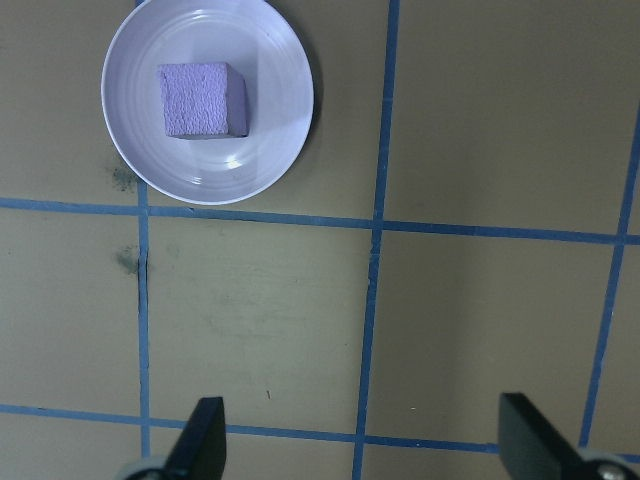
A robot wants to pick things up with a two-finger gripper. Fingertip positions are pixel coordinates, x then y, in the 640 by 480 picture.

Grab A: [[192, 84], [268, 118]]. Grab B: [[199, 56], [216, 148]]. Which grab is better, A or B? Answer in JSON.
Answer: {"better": "B", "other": "finger_hits_object"}

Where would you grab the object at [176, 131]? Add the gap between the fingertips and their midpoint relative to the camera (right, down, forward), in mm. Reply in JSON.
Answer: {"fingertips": [[199, 62], [213, 143]], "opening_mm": 72, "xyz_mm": [-108, -121, 417]}

